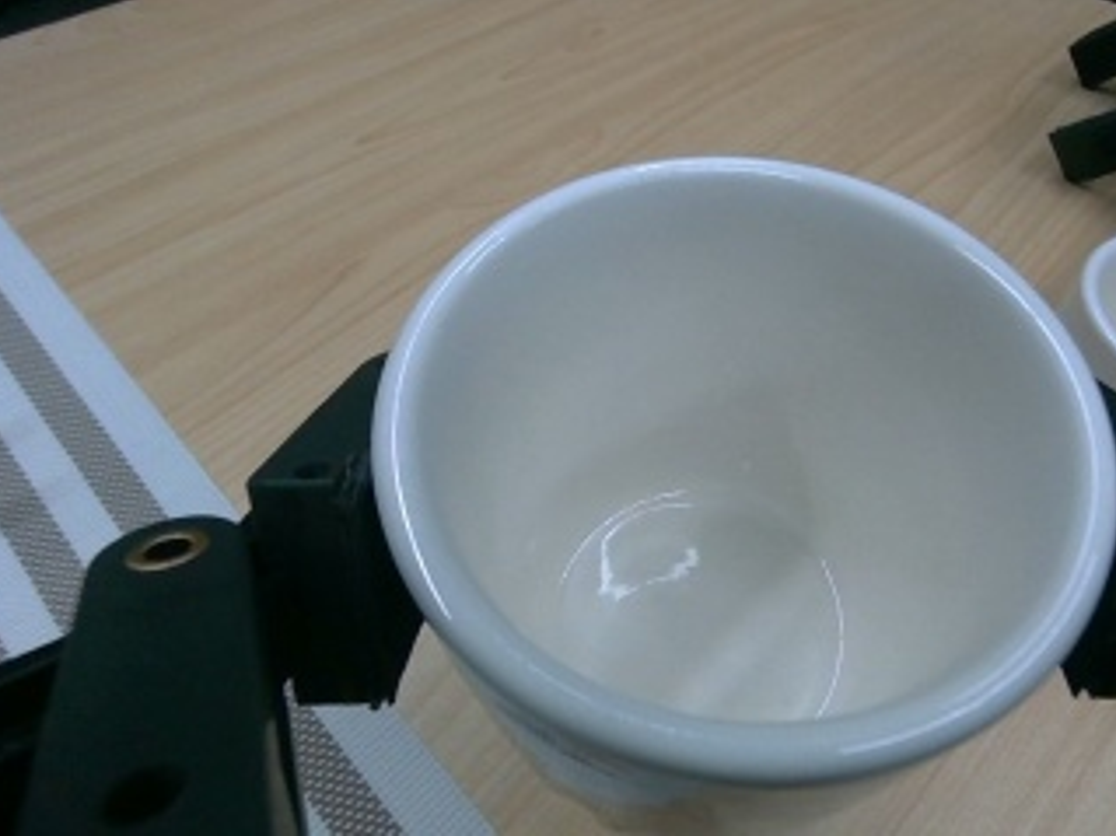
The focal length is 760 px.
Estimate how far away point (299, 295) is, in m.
0.266
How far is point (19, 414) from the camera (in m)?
0.232
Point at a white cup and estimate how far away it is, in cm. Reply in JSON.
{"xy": [743, 484], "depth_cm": 12.3}
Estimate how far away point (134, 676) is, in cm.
5.6
